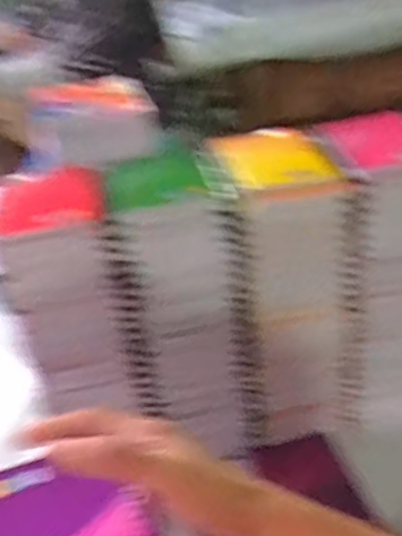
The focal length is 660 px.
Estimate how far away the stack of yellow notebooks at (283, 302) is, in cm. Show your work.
Edge pixels: (275, 129), (321, 430)
Real size ≈ 30.0 cm
Size in pixels = √((321 - 275)² + (430 - 129)²) = 304 px
Distance from the camera = focal length × real size / size in pixels = 660 × 30.0 / 304 = 65.1 cm
